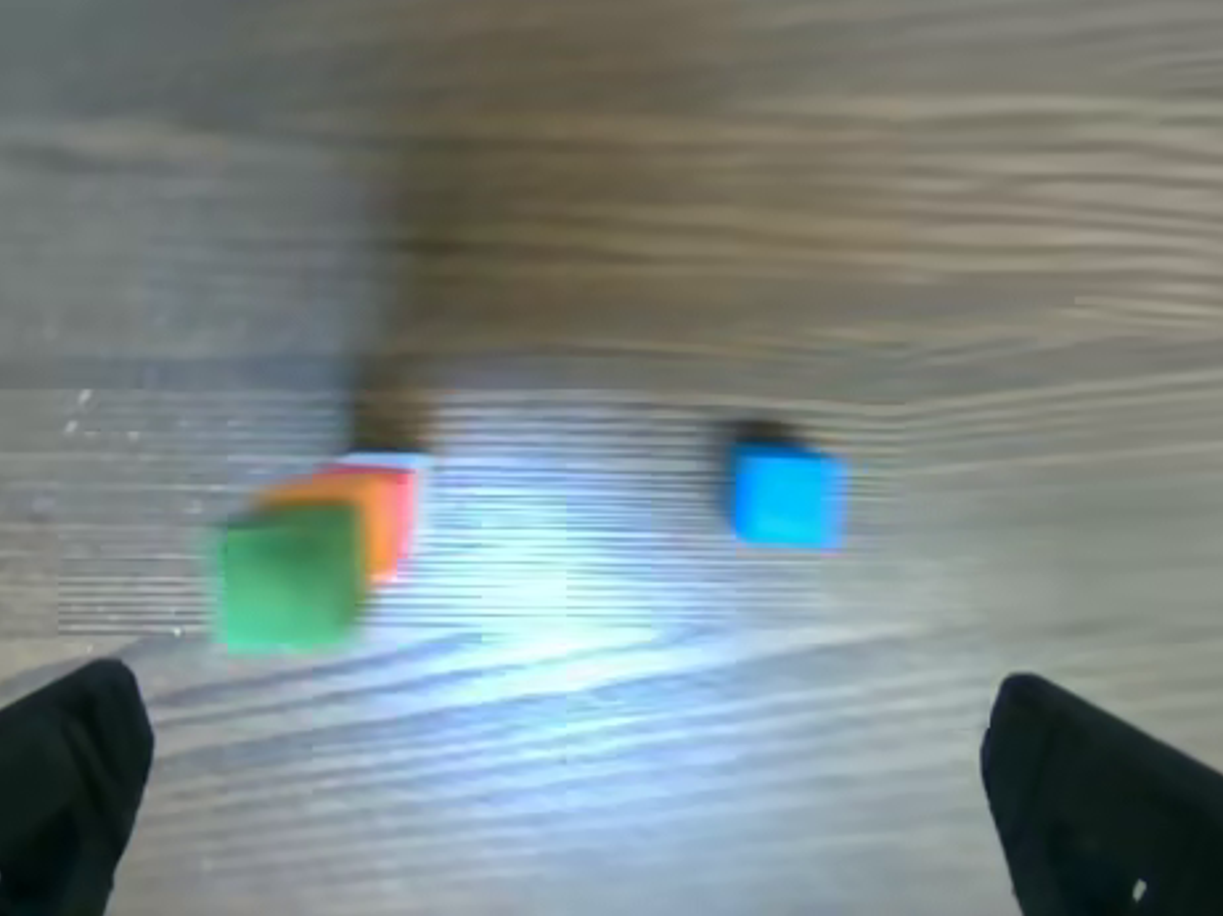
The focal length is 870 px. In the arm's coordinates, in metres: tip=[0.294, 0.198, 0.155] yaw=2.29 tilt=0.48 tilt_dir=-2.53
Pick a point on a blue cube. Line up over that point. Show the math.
Blue cube: at (787, 496)
Where the gripper would land: (581, 477)
Gap right in the image: about 0.058 m
Gap up in the image: about -0.002 m
Image right, in the arm's axes = (cos(yaw), sin(yaw)) = (cos(2.29), sin(2.29)) = (-0.659, 0.752)
Image up, in the arm's axes = (-sin(yaw), cos(yaw)) = (-0.752, -0.659)
Move = gap right * image right + gap up * image up = 0.058 * (-0.659, 0.752) + (-0.002) * (-0.752, -0.659) = (-0.037, 0.045) m
Target = tip + move = (0.294, 0.198) + (-0.037, 0.045) = (0.257, 0.243) m
Length of the move = sqrt((-0.037)^2 + 0.045^2) = 0.058 m
Lined up before moving (within 0.02 m)? 0.058 >= 0.02, so no
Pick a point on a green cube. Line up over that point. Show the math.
Green cube: at (289, 581)
Where the gripper would land: (581, 477)
Gap right in the image: about -0.054 m
Gap up in the image: about -0.003 m
Image right, in the arm's axes = (cos(yaw), sin(yaw)) = (cos(2.29), sin(2.29)) = (-0.659, 0.752)
Image up, in the arm's axes = (-sin(yaw), cos(yaw)) = (-0.752, -0.659)
Move = gap right * image right + gap up * image up = -0.054 * (-0.659, 0.752) + (-0.003) * (-0.752, -0.659) = (0.038, -0.039) m
Target = tip + move = (0.294, 0.198) + (0.038, -0.039) = (0.332, 0.159) m
Length of the move = sqrt(0.038^2 + (-0.039)^2) = 0.054 m
Lined up before moving (within 0.02 m)? 0.054 >= 0.02, so no
